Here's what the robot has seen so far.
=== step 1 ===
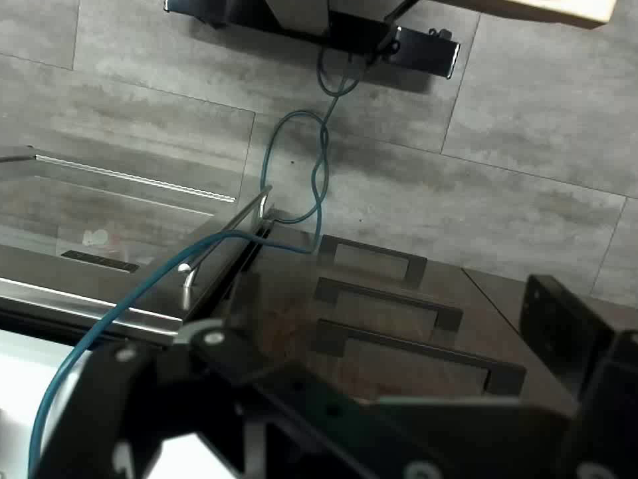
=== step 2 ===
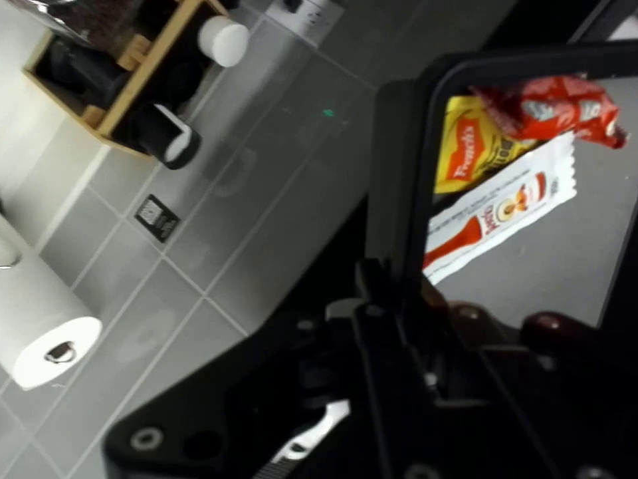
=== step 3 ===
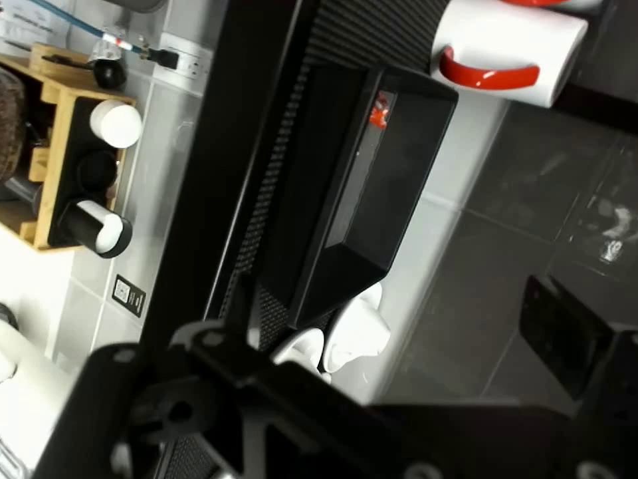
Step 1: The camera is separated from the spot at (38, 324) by 15.5 inches.
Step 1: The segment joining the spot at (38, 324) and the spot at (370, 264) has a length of 27.5 inches.
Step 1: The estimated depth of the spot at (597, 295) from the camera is 50.8 inches.
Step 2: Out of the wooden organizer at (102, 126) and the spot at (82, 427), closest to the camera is the wooden organizer at (102, 126).
